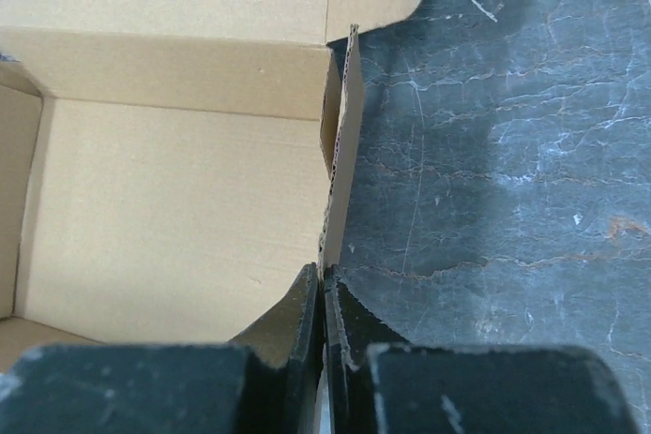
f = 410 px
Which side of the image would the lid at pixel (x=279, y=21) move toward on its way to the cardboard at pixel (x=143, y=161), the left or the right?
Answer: left
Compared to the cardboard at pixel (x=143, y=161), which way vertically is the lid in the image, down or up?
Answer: up
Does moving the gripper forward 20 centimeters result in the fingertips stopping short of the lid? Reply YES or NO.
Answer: NO
